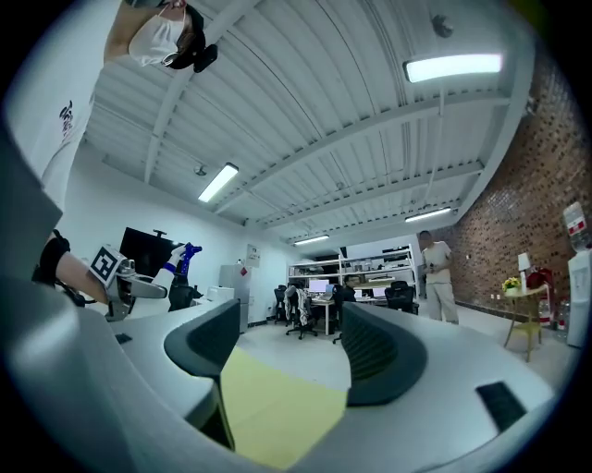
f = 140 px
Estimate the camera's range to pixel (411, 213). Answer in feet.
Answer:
10.6
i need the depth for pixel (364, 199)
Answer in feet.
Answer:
8.6
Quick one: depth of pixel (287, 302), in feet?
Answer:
9.9
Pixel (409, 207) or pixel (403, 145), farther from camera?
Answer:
pixel (409, 207)
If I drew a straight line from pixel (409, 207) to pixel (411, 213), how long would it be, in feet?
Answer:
1.2
